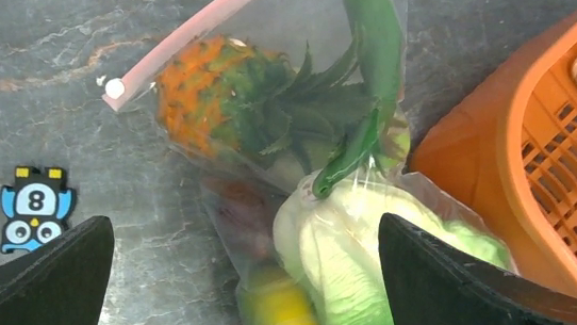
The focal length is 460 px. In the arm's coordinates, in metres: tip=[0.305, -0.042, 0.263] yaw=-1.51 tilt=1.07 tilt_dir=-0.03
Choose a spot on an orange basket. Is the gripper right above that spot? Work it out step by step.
Orange basket: pixel (548, 159)
Spot straight below the gripper: (200, 242)
Error right in the image ≈ 0.330 m
Error up in the image ≈ 0.074 m
Image right, in the arm's axes = (cos(yaw), sin(yaw)) = (cos(-1.51), sin(-1.51)) = (0.061, -0.998)
Image up, in the arm's axes = (-sin(yaw), cos(yaw)) = (0.998, 0.061)
Move = error right × image right + error up × image up = 0.330 × (0.061, -0.998) + 0.074 × (0.998, 0.061) = (0.094, -0.325) m
Target = tip + move = (0.305, -0.042) + (0.094, -0.325) = (0.399, -0.367) m
Distance to move = √(0.094² + (-0.325)²) = 0.338 m
Lined up (within 0.02 m)? 0.338 ≥ 0.02, so no
